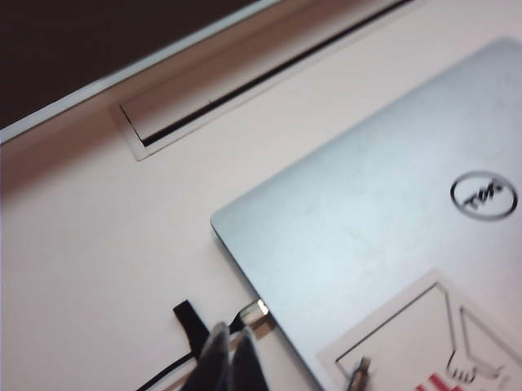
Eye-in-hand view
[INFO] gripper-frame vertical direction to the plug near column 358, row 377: down
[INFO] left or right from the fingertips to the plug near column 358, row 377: right
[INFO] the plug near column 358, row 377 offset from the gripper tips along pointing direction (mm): 61
